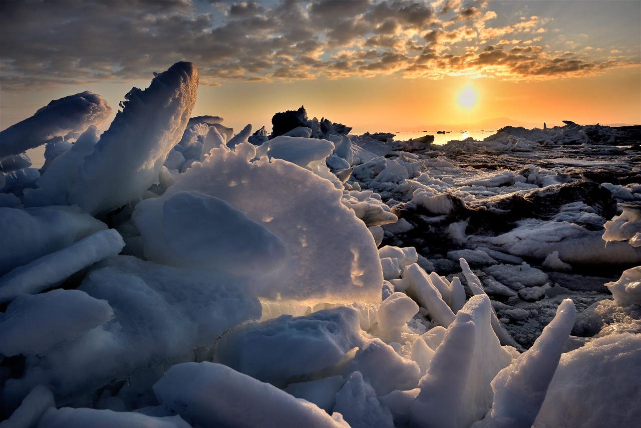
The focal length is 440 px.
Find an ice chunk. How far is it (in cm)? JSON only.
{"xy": [137, 327], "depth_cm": 165.1}
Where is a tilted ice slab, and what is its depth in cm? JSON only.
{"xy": [295, 222], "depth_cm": 222.3}
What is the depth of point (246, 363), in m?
1.732
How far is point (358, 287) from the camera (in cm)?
219.5
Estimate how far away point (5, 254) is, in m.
1.733
